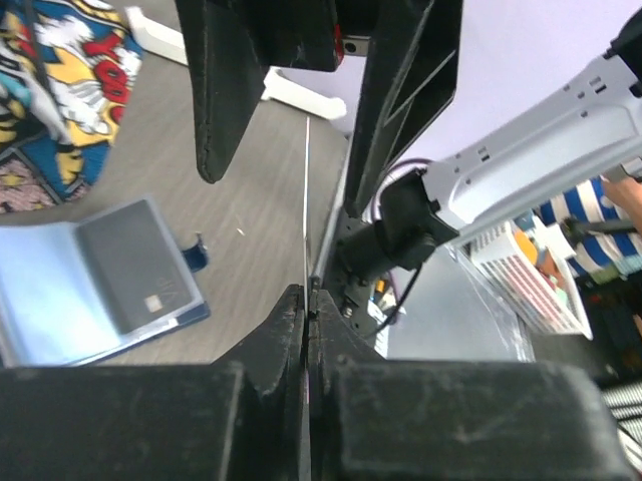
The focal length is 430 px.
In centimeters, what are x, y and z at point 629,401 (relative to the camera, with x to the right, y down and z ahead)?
(199.6, 104.3, 281.3)

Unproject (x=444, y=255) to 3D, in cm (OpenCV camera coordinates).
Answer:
(23.1, 2.7, 81.5)

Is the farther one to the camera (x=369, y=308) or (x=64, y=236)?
(x=369, y=308)

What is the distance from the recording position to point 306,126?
661mm

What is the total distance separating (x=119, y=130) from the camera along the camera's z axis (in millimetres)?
388

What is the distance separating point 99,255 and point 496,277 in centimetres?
78.3

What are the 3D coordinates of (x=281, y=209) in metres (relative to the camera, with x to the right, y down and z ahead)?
(-0.047, -0.036, 0.512)

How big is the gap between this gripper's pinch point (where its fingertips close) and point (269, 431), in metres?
0.10

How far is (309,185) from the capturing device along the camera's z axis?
23.00 inches

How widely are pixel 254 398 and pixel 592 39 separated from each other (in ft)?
2.48

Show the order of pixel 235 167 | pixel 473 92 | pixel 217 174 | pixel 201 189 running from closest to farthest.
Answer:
pixel 217 174 < pixel 201 189 < pixel 235 167 < pixel 473 92

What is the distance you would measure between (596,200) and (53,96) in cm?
159.4

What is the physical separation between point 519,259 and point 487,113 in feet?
0.95

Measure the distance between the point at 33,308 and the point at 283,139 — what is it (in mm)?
398

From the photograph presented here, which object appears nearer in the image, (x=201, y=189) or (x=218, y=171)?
(x=218, y=171)

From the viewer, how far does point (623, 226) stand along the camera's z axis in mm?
1395

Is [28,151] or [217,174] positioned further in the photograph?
[28,151]

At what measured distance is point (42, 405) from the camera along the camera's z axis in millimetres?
31

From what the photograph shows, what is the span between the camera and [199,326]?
1.154ft

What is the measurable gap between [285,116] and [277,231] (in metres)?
0.22

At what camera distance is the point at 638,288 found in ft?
12.36

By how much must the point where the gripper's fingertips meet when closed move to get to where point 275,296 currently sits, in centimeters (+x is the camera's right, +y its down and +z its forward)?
(-4.0, 3.7, 28.6)

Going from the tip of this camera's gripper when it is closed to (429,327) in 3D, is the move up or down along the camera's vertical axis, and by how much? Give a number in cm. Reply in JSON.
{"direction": "down", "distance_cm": 11.0}

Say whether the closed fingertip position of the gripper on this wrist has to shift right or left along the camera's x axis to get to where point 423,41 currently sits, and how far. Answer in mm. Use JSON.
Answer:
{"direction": "right", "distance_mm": 48}

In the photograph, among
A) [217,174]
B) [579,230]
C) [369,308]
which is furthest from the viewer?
[579,230]

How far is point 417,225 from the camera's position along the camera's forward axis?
45.5 cm

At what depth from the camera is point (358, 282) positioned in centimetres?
53.1
